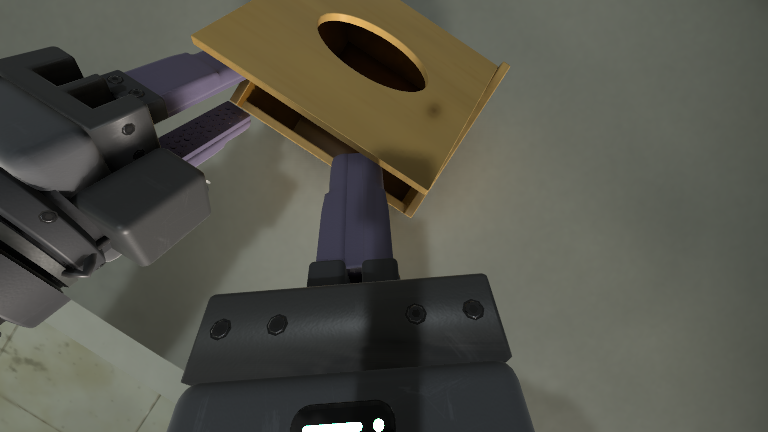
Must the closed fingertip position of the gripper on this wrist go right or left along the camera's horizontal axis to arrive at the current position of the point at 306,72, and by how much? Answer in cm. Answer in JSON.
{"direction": "left", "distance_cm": 2.0}

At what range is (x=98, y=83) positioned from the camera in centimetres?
10.1

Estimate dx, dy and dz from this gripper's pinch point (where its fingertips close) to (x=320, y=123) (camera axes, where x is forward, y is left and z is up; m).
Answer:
(-0.014, 0.013, 0.015)

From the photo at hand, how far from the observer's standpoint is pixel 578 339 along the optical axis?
0.849 ft

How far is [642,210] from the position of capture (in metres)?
0.252

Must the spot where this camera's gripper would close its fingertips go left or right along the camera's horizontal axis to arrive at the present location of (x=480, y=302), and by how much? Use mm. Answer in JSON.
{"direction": "right", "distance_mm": 34}

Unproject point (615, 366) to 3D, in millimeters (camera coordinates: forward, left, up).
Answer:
(260, -208, -135)

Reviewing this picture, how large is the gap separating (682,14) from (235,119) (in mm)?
364

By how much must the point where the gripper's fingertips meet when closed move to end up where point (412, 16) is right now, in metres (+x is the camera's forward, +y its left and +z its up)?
(0.028, -0.027, 0.086)

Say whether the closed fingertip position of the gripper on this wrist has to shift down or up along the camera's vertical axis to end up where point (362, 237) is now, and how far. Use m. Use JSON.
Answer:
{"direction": "down", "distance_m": 0.028}

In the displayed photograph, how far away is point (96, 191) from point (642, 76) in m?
0.366

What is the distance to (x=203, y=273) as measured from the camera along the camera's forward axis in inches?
10.09

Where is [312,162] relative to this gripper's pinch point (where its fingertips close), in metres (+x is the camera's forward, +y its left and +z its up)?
(0.123, 0.050, 0.025)

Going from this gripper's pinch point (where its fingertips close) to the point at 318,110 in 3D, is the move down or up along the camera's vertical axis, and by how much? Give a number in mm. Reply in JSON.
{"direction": "up", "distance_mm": 20}

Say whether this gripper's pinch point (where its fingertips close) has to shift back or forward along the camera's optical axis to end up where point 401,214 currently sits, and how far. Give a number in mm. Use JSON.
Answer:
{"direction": "forward", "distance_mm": 125}

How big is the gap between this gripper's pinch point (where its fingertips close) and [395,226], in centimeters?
13.1

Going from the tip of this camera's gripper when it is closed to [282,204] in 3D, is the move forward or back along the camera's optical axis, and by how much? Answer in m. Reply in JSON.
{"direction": "forward", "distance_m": 0.125}

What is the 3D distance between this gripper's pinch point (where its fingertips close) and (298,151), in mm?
141

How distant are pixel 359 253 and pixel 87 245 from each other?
92mm

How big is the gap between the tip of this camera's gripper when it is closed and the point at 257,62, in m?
0.057
